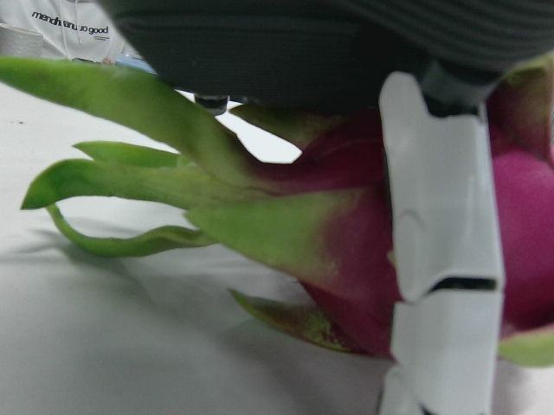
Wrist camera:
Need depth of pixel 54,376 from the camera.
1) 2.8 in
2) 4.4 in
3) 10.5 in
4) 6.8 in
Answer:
2
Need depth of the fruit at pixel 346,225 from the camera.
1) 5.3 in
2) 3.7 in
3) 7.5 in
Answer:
2
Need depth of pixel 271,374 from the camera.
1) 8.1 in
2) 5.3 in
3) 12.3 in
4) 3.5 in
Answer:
2
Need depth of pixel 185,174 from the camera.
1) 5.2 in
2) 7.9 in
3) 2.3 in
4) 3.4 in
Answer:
1
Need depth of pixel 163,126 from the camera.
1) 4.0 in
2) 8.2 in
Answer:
1
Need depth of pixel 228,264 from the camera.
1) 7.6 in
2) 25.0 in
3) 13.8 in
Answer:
1
